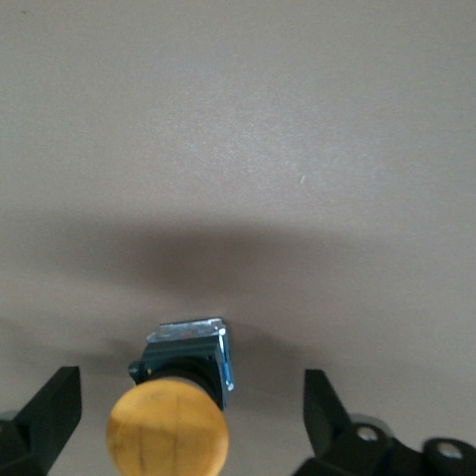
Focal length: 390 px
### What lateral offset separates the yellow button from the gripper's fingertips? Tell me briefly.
Should be 0.6cm left.

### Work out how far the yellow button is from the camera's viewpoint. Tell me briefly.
Depth: 11.7cm.

